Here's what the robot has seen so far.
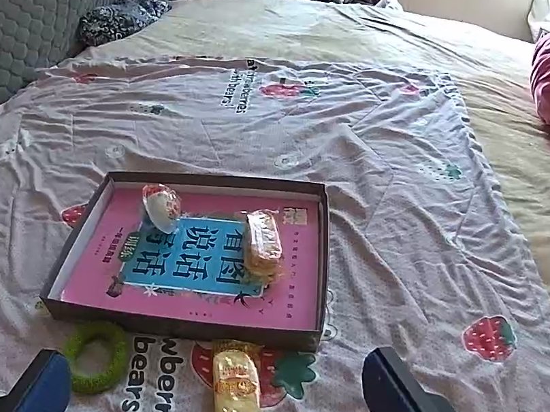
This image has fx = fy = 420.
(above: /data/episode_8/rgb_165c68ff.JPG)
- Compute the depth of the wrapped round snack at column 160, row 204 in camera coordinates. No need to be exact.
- 0.50 m or so.
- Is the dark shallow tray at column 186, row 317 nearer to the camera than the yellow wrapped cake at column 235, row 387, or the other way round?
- I'd say the yellow wrapped cake.
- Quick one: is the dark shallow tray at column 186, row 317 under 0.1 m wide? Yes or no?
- No
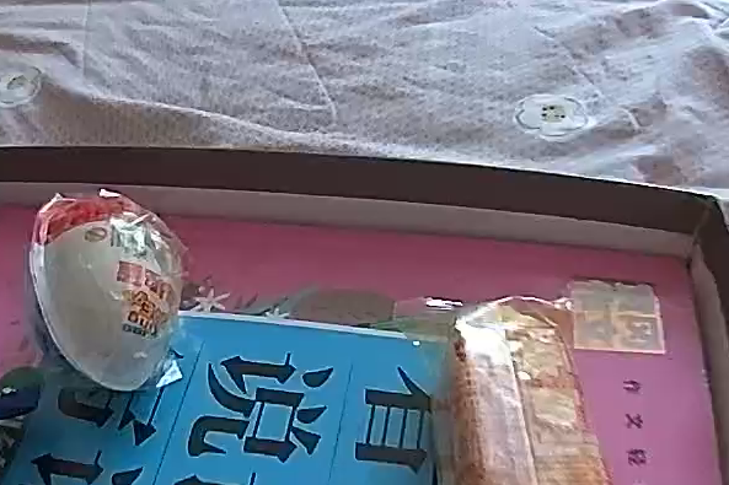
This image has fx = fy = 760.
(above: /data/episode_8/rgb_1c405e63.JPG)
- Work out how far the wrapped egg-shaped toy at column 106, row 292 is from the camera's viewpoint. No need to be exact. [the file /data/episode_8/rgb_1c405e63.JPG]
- I'd say 0.21 m.
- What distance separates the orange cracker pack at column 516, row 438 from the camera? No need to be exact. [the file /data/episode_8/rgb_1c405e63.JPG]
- Estimated at 0.19 m.
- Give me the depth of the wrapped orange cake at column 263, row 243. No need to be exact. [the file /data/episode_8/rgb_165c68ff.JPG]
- 0.47 m or so.
